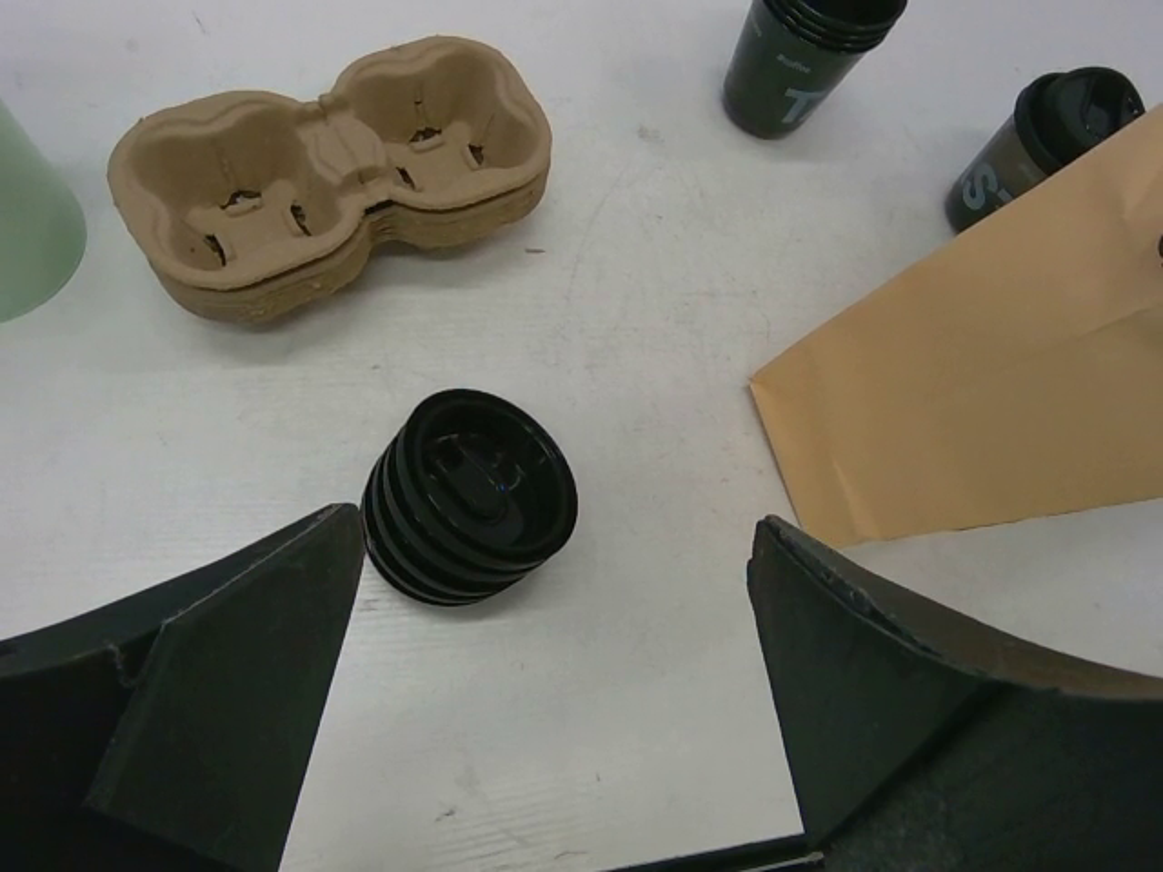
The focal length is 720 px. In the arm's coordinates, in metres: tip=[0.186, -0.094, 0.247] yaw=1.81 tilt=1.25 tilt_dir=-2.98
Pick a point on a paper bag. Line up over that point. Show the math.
Paper bag: at (984, 391)
Spot straight below the gripper: (472, 632)
Offset right in the picture ≈ 0.192 m
Offset up in the picture ≈ 0.086 m
Picture right, in the arm's axes = (cos(yaw), sin(yaw)) = (cos(1.81), sin(1.81)) = (-0.237, 0.972)
Picture up, in the arm's axes = (-sin(yaw), cos(yaw)) = (-0.972, -0.237)
Move = offset right · picture right + offset up · picture up = 0.192 · (-0.237, 0.972) + 0.086 · (-0.972, -0.237) = (-0.129, 0.166) m
New position = tip + move = (0.186, -0.094) + (-0.129, 0.166) = (0.057, 0.072) m
Length of the move = √((-0.129)² + 0.166²) = 0.210 m
Already lined up (within 0.02 m)? 0.210 ≥ 0.02, so no
